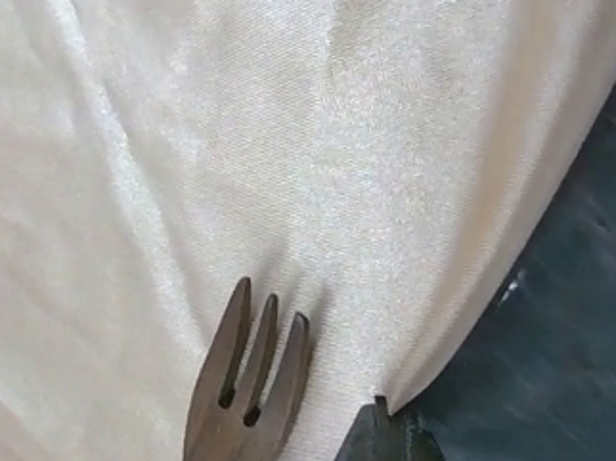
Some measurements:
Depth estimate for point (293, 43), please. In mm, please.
157 millimeters.
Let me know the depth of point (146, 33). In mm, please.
174 millimeters.
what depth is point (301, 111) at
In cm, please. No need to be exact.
16 centimeters.
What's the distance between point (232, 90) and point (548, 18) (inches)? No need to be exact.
3 inches.
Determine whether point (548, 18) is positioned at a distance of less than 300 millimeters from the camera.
Yes.
